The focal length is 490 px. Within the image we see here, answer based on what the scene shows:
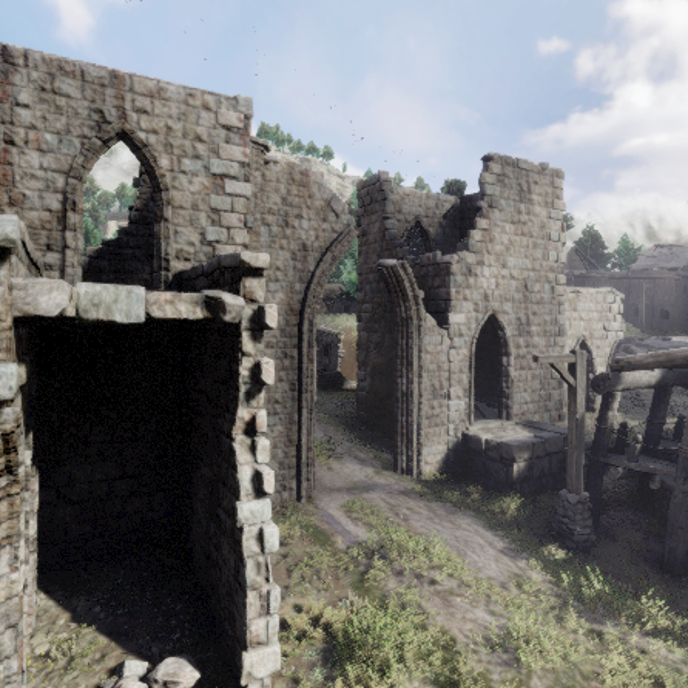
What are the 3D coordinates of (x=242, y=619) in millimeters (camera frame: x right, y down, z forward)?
(-1461, 3991, 7519)

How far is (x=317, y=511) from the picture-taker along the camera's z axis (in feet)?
43.7

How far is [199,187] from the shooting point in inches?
466

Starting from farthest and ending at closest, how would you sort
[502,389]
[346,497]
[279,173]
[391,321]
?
1. [391,321]
2. [502,389]
3. [346,497]
4. [279,173]

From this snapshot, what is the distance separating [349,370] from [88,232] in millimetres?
60801

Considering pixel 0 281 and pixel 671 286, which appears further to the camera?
pixel 671 286

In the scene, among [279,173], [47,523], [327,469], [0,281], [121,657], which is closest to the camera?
[0,281]

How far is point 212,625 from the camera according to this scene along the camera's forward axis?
912 centimetres

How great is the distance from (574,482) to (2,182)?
574 inches

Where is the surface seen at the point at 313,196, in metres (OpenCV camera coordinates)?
(-0.83, -4.21, 13.79)

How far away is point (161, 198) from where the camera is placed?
1143cm

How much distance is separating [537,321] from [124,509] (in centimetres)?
1498

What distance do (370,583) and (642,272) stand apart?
4967cm

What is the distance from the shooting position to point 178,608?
9535mm

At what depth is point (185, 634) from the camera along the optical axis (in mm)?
8908

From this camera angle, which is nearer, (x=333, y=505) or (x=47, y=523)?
(x=47, y=523)

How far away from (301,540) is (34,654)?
17.7ft

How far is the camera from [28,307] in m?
5.48

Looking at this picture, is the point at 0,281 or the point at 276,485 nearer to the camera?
the point at 0,281

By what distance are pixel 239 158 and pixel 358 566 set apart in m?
10.00

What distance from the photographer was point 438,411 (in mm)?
16435

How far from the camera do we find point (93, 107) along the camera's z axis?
35.0 ft

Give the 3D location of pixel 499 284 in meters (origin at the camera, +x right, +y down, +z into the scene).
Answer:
(5.61, -2.18, 17.55)
